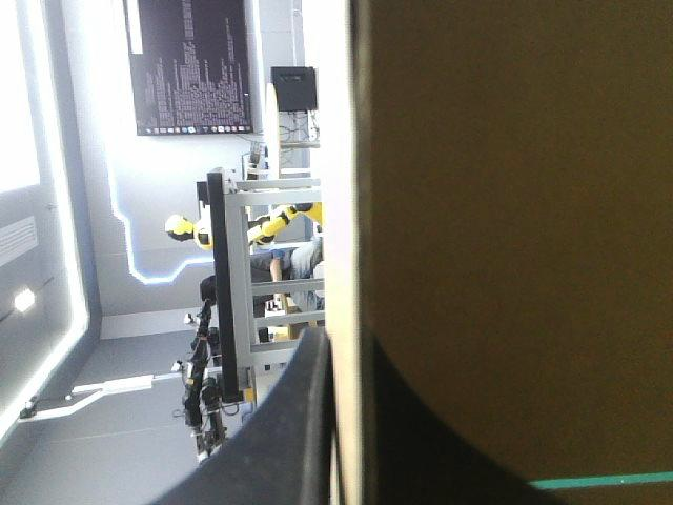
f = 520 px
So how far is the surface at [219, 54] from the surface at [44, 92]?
Approximately 1.2m
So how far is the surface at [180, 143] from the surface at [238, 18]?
Approximately 1.0m
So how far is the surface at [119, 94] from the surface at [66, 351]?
Approximately 1.9m
